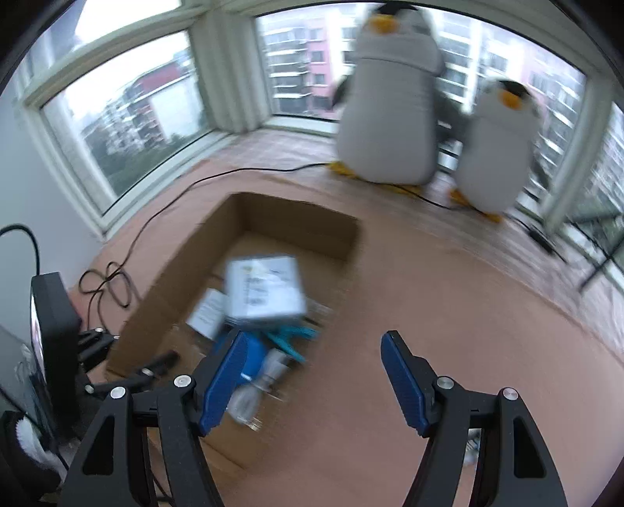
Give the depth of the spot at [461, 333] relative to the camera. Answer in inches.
8.4 inches

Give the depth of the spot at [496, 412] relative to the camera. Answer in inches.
2.1 inches

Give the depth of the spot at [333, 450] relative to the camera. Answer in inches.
6.6 inches

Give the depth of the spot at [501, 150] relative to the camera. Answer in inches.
8.3 inches

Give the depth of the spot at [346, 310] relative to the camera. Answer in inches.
9.5 inches

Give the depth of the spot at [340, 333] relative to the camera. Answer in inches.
9.0 inches

